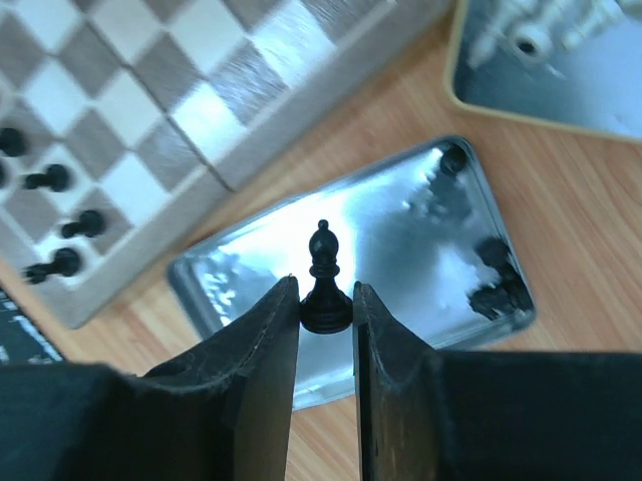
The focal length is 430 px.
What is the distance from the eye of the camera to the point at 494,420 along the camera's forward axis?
0.031 m

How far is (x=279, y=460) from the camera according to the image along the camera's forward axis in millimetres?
104

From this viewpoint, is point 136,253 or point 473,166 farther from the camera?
point 136,253

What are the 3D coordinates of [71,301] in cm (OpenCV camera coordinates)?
(-15.1, 3.7, 26.8)

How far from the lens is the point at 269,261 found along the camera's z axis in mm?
263

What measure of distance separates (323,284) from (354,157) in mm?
116

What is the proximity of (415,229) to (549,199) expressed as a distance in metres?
0.073

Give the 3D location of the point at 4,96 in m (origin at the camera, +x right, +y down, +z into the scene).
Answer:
(-0.171, -0.078, 0.239)

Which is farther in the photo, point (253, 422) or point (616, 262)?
point (616, 262)

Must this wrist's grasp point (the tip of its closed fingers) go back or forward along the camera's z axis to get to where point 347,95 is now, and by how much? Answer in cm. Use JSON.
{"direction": "forward", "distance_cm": 5.8}

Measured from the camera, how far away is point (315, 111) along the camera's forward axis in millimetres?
211

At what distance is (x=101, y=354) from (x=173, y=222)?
131 millimetres

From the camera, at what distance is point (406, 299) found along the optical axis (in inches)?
10.02

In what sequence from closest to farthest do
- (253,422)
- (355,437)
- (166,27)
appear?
1. (253,422)
2. (166,27)
3. (355,437)

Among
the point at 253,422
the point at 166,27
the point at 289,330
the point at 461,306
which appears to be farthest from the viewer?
the point at 461,306

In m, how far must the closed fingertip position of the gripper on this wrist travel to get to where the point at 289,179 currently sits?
0.114

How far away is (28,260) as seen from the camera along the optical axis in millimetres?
266

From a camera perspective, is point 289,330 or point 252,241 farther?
point 252,241

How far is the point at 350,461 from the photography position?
0.293 meters

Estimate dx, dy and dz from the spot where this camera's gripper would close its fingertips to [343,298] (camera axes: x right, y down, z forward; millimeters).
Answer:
(6, 2, -5)

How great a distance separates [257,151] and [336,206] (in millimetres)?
55

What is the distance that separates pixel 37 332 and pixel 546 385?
0.358 meters

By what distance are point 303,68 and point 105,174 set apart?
0.405 feet

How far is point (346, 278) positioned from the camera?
25.7 cm

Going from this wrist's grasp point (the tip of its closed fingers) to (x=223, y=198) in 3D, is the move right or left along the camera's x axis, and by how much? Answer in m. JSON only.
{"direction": "left", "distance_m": 0.053}

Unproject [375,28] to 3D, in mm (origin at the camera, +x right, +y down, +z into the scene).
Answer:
(25, -98, 196)

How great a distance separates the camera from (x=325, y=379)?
10.95 inches
